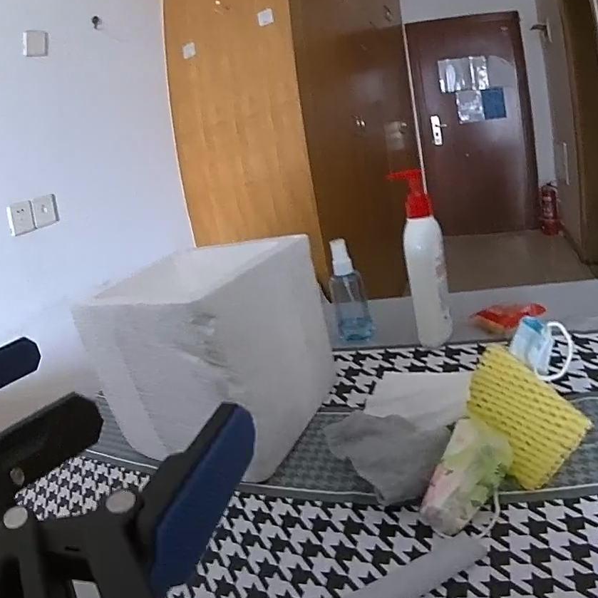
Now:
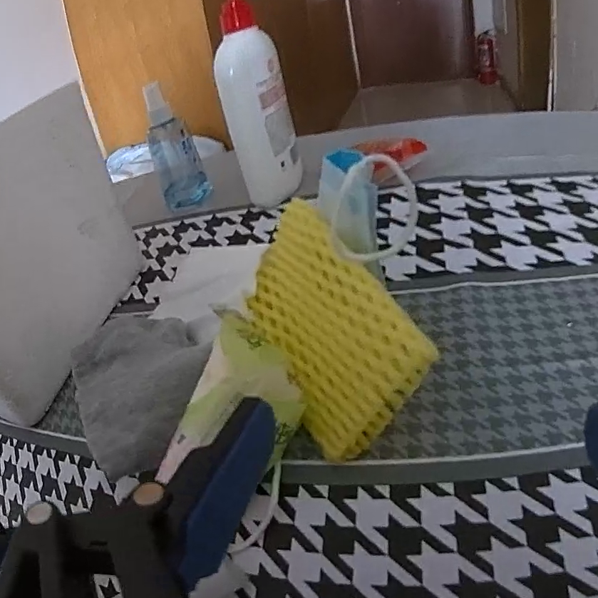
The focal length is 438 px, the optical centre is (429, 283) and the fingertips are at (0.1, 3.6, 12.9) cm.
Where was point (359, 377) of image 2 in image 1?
[548, 439]
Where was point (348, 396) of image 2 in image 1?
[540, 450]
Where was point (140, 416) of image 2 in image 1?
[407, 465]
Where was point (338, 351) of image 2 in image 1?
[533, 427]
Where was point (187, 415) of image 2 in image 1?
[448, 461]
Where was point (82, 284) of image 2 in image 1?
[305, 386]
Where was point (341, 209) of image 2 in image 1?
[532, 351]
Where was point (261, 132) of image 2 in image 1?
[434, 294]
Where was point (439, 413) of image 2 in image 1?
[584, 464]
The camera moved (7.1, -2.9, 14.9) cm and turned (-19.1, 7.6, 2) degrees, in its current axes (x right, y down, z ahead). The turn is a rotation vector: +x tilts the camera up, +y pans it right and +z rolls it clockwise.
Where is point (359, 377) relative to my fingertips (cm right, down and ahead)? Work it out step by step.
Match in image 1: (548, 439)
Lens distortion: too large to triangulate
Depth by eye: about 16.0 cm
Right of the camera = (x - centre x) * depth / focal length = (359 - 429) * 16.0 / 438 = -2.6 cm
Down from the camera = (y - centre y) * depth / focal length = (377 - 283) * 16.0 / 438 = 3.4 cm
Offset = (right, down, depth) - fingertips = (-2.6, 3.4, 16.0) - (0.1, 3.6, 12.9) = (-2.7, -0.2, 3.1) cm
Between the fingers? no
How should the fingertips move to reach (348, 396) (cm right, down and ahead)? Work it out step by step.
Match in image 1: (540, 450)
Lens distortion: too large to triangulate
Depth by eye: about 16.0 cm
Right of the camera: about -3.1 cm
Down from the camera: about 4.3 cm
Offset = (right, down, depth) - fingertips = (-3.1, 4.3, 16.0) - (0.1, 3.6, 12.9) = (-3.2, 0.7, 3.1) cm
Between the fingers? no
